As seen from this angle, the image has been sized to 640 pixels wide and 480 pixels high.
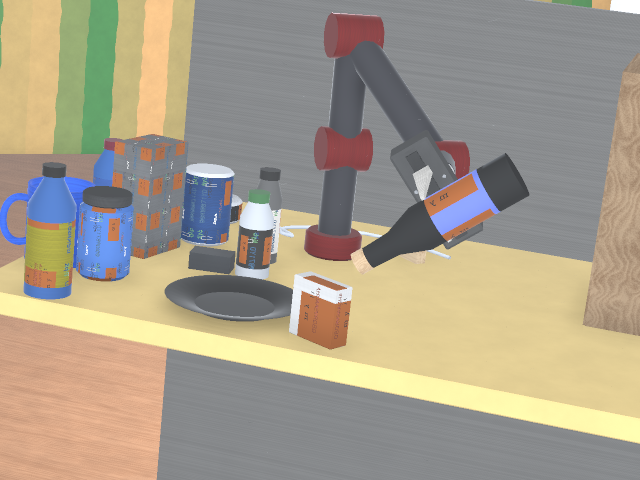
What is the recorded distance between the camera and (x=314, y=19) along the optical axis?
2.480m

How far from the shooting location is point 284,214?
2.398m

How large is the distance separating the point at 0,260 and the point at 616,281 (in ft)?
8.103

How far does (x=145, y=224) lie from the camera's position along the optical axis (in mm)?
2059

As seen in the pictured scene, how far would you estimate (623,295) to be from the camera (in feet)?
6.433

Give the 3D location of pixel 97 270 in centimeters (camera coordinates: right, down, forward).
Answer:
(-29.5, 4.0, 194.5)

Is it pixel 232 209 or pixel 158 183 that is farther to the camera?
pixel 232 209

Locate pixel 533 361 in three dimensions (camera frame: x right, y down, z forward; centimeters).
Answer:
(26.5, 15.1, 182.3)

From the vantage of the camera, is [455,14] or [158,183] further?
[455,14]

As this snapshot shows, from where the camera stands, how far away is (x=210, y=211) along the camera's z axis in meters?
2.152

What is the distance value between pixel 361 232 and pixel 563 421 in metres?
0.699

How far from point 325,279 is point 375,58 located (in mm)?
425

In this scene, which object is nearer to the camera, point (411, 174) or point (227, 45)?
point (411, 174)

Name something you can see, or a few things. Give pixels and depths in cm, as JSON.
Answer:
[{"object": "jar", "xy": [105, 233], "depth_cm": 193.1}, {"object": "bottle", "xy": [255, 236], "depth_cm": 201.6}]

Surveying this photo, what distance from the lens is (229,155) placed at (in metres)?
2.580

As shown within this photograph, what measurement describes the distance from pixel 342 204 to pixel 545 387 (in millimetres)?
532

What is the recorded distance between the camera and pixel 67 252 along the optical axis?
73.12 inches

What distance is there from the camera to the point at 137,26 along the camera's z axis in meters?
5.396
